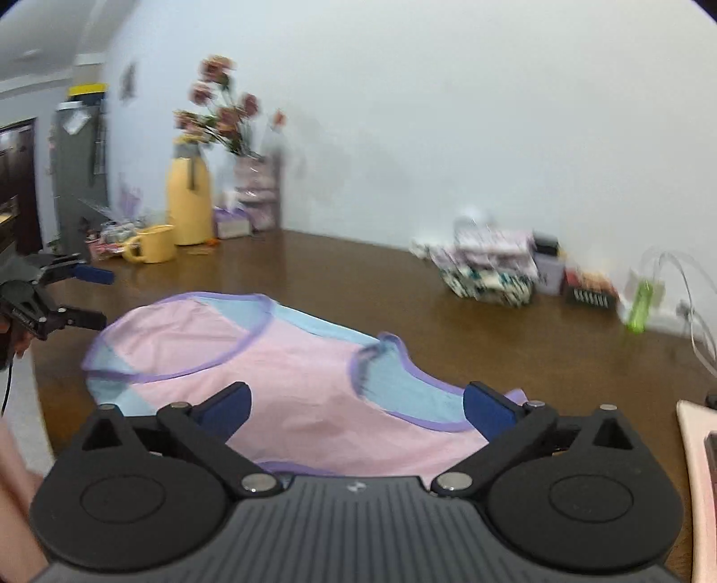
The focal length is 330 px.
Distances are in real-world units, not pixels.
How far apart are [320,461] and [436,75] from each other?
0.786 m

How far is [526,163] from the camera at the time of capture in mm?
592

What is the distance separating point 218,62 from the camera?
630 millimetres

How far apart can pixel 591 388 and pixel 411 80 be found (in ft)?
2.420

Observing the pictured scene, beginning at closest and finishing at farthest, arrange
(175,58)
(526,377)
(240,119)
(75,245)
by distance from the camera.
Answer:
(526,377)
(240,119)
(175,58)
(75,245)

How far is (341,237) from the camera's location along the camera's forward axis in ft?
3.070

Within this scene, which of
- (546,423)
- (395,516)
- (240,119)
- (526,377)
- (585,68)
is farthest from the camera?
(240,119)

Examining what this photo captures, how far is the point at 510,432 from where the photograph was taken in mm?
74

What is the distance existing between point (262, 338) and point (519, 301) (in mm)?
389

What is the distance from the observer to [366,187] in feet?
2.757

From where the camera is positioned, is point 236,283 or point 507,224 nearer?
point 236,283

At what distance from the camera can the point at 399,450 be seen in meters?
0.242

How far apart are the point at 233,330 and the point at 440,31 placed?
2.544 feet

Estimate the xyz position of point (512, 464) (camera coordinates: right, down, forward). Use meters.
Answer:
(0.034, 0.035, 0.062)

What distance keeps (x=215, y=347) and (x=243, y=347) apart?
0.118 feet

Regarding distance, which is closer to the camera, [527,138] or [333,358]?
[333,358]

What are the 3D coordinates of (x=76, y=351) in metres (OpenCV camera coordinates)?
(-0.386, 0.063, 0.334)

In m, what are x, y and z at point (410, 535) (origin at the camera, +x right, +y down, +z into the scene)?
(0.008, 0.037, 0.044)

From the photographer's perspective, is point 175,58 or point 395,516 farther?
point 175,58

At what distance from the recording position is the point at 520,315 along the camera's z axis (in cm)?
47.9

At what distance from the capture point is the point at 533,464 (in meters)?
0.058

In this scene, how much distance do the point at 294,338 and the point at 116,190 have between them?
2.757 metres

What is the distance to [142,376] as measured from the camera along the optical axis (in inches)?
12.18
